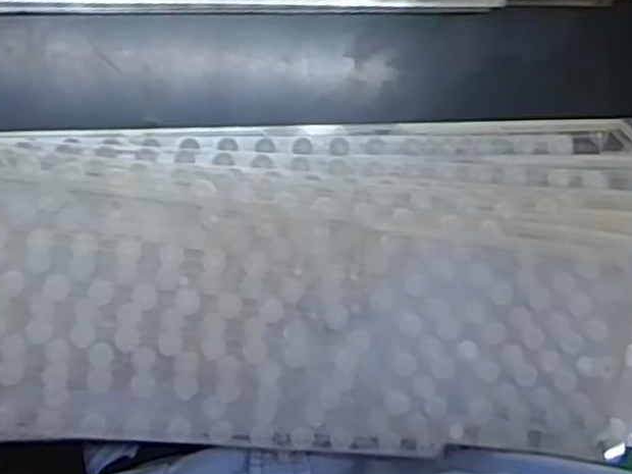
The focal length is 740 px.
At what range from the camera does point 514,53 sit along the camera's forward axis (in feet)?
1.316

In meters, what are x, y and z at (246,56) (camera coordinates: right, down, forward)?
(-0.036, -0.092, 0.367)

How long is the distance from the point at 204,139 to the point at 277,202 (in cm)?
6.0

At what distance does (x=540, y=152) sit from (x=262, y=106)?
150 millimetres

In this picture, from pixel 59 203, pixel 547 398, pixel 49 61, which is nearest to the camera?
pixel 59 203

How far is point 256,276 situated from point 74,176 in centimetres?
9.2

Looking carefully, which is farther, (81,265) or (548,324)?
(548,324)

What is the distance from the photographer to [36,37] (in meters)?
0.345

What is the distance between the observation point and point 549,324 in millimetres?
376

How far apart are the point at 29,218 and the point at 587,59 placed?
1.002 ft

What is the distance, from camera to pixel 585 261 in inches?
14.53

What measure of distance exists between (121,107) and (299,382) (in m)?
0.158

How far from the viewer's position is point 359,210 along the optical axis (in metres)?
0.347

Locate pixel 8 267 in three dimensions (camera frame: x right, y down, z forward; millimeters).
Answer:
(-133, 13, 318)

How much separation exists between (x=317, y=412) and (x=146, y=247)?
11.2 centimetres

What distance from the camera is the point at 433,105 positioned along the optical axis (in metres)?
0.395

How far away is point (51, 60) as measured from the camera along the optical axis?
0.348 m

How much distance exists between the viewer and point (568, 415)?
387 millimetres

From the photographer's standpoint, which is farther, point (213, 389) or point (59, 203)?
point (213, 389)

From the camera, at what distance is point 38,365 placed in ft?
1.077

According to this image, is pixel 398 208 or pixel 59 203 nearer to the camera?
pixel 59 203

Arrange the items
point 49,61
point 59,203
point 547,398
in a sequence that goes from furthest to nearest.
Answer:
point 547,398, point 49,61, point 59,203

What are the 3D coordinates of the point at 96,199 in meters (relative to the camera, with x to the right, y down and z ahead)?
(-0.096, -0.017, 0.320)
